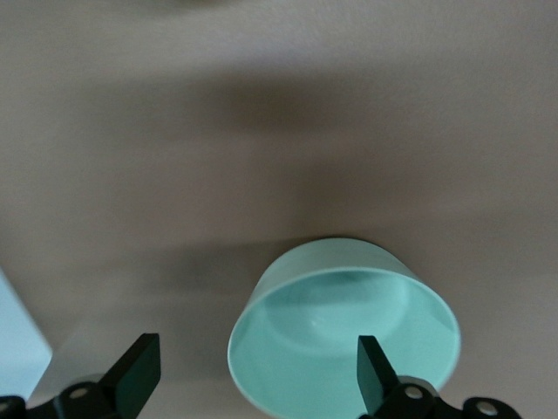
I'd like the distance from the camera to the point at (473, 233). Measure in centimeters. Tell me briefly.
Around 19.7 centimetres.
Give the 3D distance separating the point at (418, 262) and the point at (473, 233). Measure in centimeters. Tell me briefly.
Estimated: 3.6 centimetres.
Say whether the point at (532, 342) sits closer to the lens than the point at (418, 262) does. (yes/no)
No
I'd like the distance from the camera to the point at (528, 195). Measure in centimeters. Tell me briefly.
18.4 centimetres from the camera.
Compare the depth of the point at (394, 95) and the point at (129, 351); which is closer to the camera? Tell me briefly.
Looks like the point at (129, 351).
distance camera the point at (114, 220)
Measure in centimeters. Tell me briefly.
Approximately 19.3 centimetres.
Compute the norm of the vector from the point at (528, 195) to the point at (394, 95). Measure in centimeters. Tell me briefly.
9.8 centimetres
